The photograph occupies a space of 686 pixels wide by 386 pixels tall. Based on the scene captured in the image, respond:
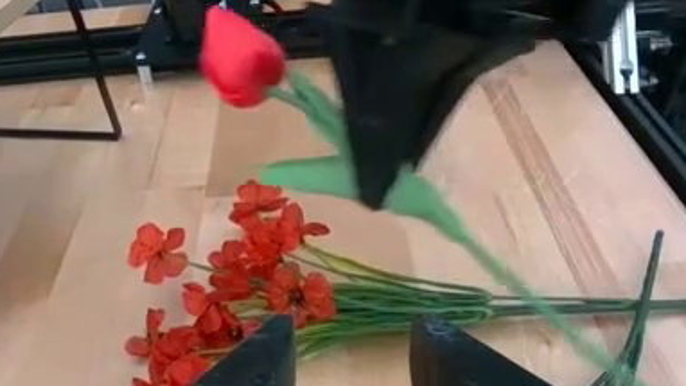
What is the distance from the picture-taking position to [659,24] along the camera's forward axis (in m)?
0.610

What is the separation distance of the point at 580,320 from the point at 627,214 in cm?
10.7

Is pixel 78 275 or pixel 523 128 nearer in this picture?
pixel 78 275

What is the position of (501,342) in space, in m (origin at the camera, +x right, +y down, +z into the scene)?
(0.088, 0.084, 0.331)

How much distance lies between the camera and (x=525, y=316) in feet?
1.127

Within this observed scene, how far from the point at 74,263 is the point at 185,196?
0.315 feet

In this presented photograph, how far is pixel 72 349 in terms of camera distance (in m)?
0.327

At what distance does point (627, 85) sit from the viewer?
0.529 m

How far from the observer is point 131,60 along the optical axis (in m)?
0.578

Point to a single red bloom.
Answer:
(237, 58)

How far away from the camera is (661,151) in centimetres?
46.4

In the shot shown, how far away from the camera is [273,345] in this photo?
3.43 inches

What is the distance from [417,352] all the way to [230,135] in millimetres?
424

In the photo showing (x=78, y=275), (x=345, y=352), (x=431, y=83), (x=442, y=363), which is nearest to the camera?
(x=442, y=363)

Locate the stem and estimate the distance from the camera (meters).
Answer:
(512,279), 0.360 meters

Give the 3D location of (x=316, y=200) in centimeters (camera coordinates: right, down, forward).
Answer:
(-2.0, 0.6, 43.0)

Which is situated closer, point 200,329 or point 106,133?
point 200,329

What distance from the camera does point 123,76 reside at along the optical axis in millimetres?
583

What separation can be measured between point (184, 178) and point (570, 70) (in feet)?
1.196
